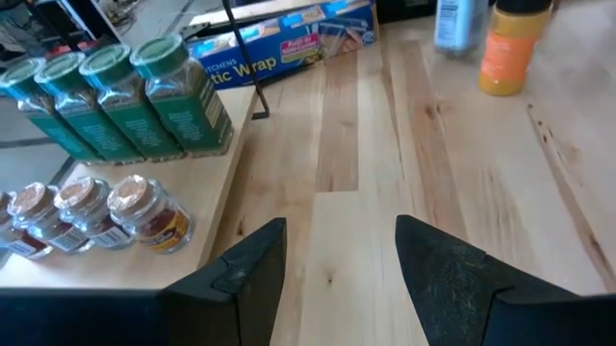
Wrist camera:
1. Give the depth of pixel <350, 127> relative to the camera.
Roughly 36.0 cm.
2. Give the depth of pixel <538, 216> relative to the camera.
Roughly 24.8 cm.
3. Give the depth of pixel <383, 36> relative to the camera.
Roughly 47.0 cm.
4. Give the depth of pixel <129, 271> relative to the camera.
Roughly 24.5 cm.
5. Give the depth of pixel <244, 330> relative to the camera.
Roughly 6.2 cm.
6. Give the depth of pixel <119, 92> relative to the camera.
Roughly 25.7 cm.
